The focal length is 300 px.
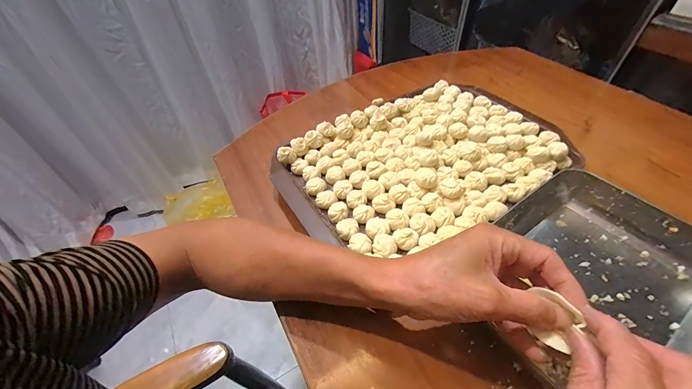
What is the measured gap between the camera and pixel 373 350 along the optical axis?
293 mm

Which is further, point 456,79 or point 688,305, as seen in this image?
point 456,79

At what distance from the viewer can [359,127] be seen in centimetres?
50.3

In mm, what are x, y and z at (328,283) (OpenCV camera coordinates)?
(-15, 76, 255)

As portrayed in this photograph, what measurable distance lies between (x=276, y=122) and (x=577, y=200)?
0.491 m

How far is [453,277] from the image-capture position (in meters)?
0.212

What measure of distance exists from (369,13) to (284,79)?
1.655ft

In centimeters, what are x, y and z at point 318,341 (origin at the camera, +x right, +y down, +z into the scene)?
(-2.7, 14.9, 30.2)

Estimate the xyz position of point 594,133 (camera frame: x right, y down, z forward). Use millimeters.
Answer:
(416, -102, 498)

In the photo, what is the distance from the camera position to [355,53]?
1495mm

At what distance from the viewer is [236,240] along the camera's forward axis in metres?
0.303

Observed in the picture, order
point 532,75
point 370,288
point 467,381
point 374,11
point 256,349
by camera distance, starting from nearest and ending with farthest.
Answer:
1. point 370,288
2. point 467,381
3. point 532,75
4. point 256,349
5. point 374,11

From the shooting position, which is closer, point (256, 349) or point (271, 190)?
point (271, 190)

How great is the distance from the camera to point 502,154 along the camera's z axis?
0.442 metres

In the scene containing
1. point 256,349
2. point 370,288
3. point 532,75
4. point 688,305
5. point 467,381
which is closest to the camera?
point 370,288

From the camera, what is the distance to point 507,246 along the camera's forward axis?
0.221m

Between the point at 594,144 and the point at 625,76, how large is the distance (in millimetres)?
306

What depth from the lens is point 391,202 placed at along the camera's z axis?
38.6 cm

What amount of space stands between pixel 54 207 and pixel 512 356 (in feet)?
5.603

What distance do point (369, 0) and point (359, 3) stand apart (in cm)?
5.0

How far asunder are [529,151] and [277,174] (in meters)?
0.502

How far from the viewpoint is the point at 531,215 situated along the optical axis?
1.223 feet

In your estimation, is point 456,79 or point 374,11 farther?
point 374,11
